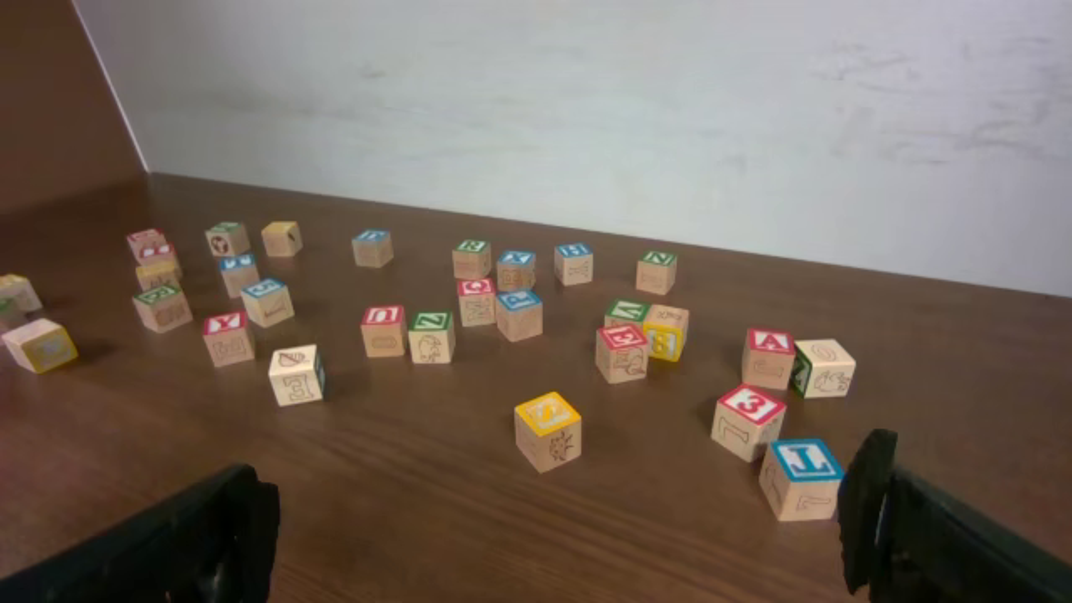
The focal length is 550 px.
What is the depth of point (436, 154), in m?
0.701
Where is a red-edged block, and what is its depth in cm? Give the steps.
Pixel: (749, 412)
Endpoints: (733, 450), (760, 393)
Size in the image = √((760 − 733)² + (450 − 393)²) = 63 px
Real size ≈ 3.9 cm
Depth = focal length × real size / size in the image = 550 × 3.9 / 63 = 34.0 cm
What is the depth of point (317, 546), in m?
0.287
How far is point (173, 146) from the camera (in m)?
0.902
